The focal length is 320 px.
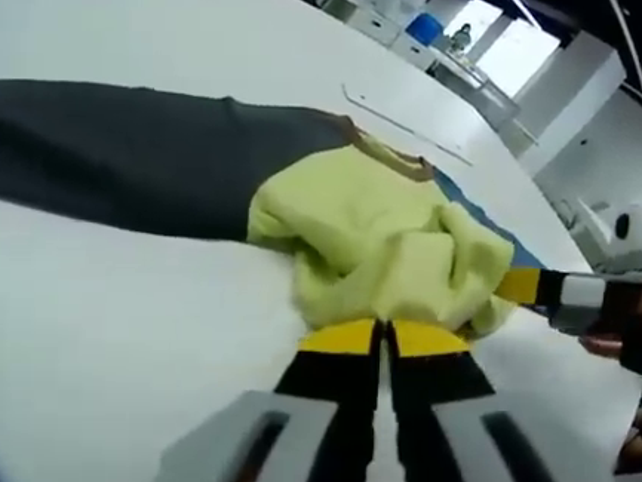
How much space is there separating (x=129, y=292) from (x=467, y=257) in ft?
0.595

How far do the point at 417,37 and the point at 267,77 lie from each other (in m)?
2.514

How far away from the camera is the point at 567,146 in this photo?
12.876 feet

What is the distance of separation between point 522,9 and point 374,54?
5.918 meters

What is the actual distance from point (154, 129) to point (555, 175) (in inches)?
224.43

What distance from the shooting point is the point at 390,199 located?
285 millimetres

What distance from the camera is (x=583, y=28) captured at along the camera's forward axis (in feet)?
8.853

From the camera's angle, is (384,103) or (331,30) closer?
(384,103)

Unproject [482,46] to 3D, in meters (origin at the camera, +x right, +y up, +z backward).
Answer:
(3.320, 4.064, -5.012)

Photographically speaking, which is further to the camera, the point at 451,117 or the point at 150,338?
the point at 451,117

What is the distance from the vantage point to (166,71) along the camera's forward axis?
23.8cm

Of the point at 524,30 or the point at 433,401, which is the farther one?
the point at 524,30

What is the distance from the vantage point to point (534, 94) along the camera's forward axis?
346.9 cm

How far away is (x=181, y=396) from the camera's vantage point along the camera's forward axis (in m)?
0.118

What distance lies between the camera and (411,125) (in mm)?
482

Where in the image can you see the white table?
[55, 301]

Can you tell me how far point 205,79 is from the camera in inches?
10.33

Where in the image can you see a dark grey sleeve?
(85, 152)

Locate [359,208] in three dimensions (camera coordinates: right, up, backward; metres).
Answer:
(0.031, 0.026, -0.248)
